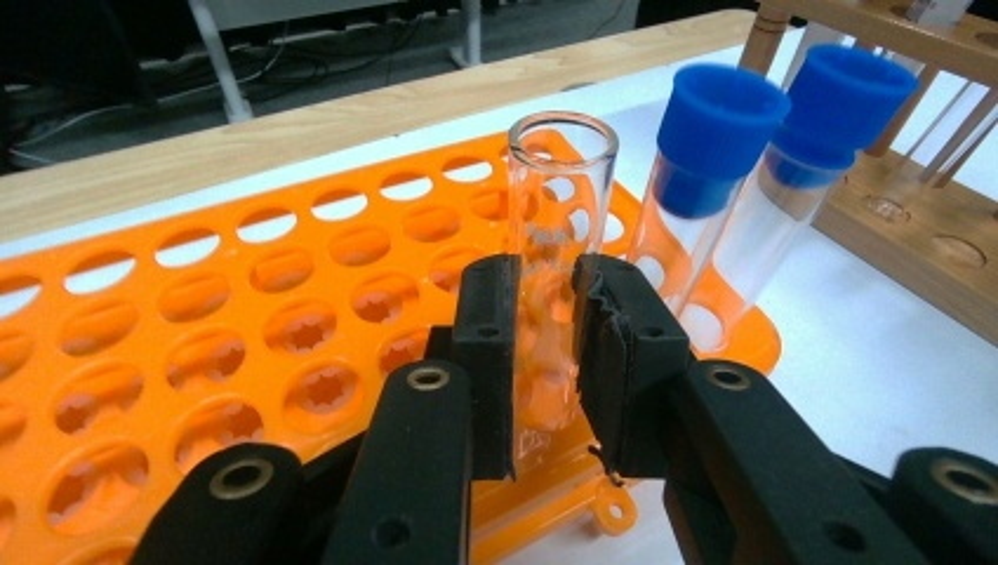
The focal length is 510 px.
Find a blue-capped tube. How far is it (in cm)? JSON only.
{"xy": [726, 111], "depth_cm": 7.3}
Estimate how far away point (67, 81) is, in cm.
135.0
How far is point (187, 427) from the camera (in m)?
0.109
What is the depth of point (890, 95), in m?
0.075
